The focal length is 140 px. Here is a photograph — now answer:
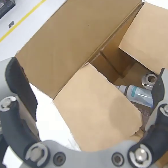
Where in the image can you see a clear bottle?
(139, 95)

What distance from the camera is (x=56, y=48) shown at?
0.275 meters

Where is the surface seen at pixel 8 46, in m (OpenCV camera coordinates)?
(-1.096, -0.543, 1.958)

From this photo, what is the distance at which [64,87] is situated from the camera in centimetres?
31.0

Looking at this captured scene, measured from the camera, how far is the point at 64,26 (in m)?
0.262

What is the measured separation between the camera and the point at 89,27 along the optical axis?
272 millimetres

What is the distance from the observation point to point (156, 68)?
0.259m

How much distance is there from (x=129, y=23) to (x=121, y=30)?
2.5cm

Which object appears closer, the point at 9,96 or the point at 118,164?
the point at 118,164

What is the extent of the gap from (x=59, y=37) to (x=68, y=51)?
0.034 metres

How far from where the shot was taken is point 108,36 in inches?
11.38

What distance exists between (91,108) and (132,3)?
236mm

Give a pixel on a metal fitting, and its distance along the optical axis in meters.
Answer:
(149,80), 0.361 meters

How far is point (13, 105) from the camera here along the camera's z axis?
0.270 ft

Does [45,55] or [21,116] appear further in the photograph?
[45,55]

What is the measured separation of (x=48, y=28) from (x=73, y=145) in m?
0.344

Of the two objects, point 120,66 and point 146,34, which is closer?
point 146,34

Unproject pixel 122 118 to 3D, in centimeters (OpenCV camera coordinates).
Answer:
(6.3, 5.6, 23.3)

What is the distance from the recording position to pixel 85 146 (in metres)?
0.252
